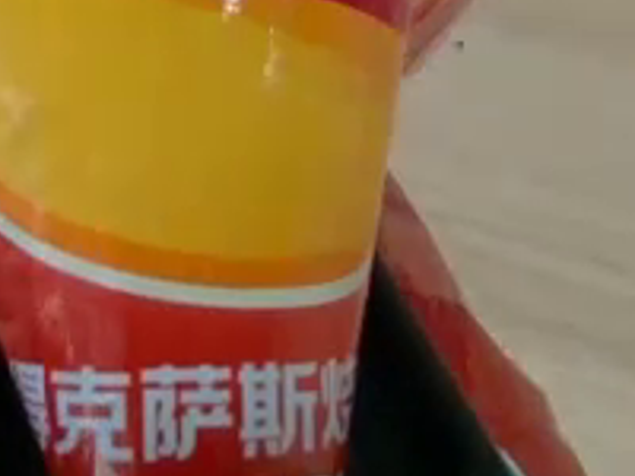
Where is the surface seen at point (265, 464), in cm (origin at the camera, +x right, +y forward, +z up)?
(-0.4, 7.0, -1.5)

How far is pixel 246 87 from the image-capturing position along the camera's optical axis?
0.06 m

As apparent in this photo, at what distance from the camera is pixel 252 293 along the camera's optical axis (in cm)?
6.5

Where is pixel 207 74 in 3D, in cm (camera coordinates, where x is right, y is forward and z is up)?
(-0.7, 6.2, 1.0)

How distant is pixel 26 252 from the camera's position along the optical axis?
0.210ft

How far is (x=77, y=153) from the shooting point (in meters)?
0.06

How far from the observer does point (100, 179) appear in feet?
0.20

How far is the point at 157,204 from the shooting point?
6.3 centimetres

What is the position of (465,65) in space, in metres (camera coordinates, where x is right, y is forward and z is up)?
(0.048, 0.376, 0.060)

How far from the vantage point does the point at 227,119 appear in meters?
0.06

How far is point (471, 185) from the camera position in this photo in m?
0.35

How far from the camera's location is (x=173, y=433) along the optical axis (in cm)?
6.7
